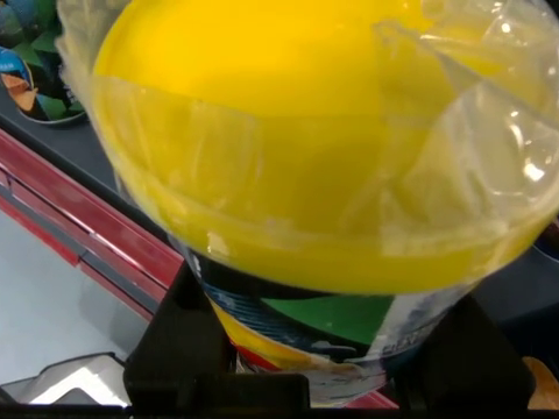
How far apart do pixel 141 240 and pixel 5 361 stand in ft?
3.567

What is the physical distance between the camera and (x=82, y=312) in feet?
3.586

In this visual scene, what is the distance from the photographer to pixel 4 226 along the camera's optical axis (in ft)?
3.945

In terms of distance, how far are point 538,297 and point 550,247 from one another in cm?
3.8

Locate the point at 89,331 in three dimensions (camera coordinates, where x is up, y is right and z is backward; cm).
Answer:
(-34.3, -53.7, -107.5)

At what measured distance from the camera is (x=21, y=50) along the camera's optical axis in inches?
10.49

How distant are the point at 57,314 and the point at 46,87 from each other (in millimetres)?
1004

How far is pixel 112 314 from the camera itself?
1.087m

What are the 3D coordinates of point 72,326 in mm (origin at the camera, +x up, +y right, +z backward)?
(-332, -586, -1081)

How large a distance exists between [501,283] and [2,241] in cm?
136.5

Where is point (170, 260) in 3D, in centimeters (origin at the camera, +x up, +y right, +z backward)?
(-3.7, -8.0, -28.1)

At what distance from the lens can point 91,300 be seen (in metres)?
1.104

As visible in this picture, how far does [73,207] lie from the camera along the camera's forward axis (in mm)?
317

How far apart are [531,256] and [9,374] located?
1.267 meters

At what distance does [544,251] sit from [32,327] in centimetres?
124.2

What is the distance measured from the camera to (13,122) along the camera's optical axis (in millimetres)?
331

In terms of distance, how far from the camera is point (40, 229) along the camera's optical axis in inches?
45.29

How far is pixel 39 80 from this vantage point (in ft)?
0.945
